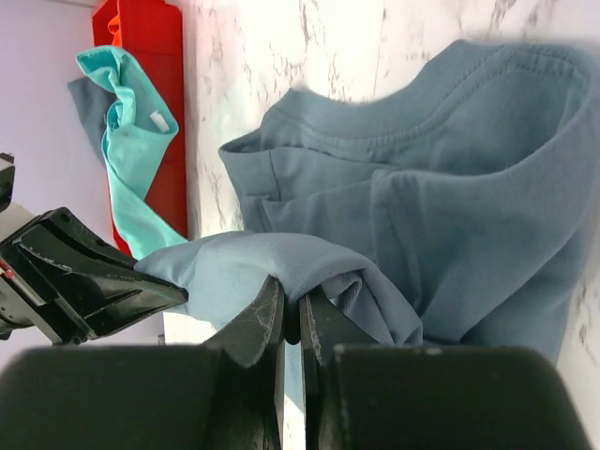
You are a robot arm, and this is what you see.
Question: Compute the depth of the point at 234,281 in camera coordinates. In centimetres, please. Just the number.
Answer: 20

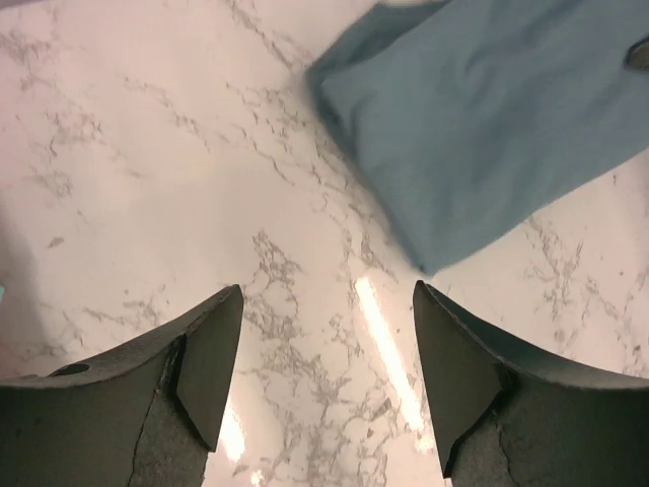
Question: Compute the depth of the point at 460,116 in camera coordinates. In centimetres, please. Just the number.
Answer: 34

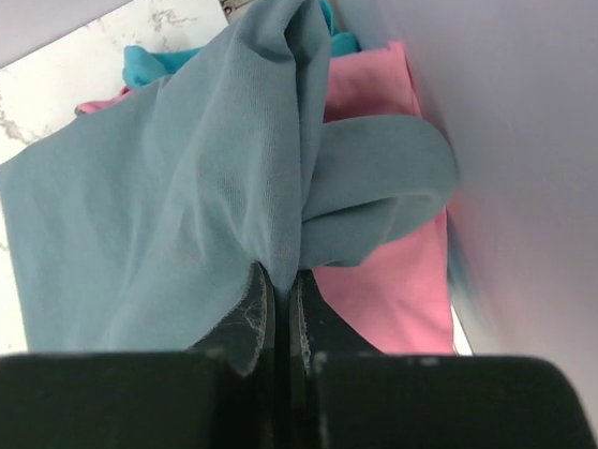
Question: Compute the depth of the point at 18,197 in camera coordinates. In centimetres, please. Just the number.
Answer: 23

